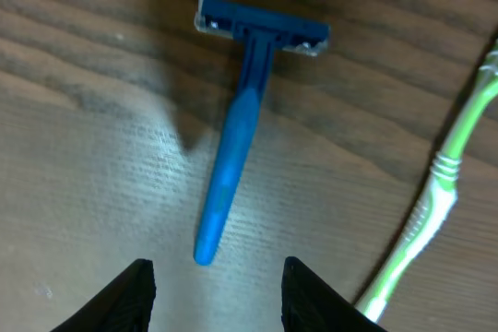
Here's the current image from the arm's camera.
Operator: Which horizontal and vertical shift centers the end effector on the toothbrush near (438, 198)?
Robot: 95 millimetres right; 7 millimetres up
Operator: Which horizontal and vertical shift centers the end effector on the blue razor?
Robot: 19 millimetres right; 69 millimetres up
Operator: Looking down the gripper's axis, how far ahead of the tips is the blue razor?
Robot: 30 millimetres
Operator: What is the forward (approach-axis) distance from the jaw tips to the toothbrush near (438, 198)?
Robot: 33 millimetres
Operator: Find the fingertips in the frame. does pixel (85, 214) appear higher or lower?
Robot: higher
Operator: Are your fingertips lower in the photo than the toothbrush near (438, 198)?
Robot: yes
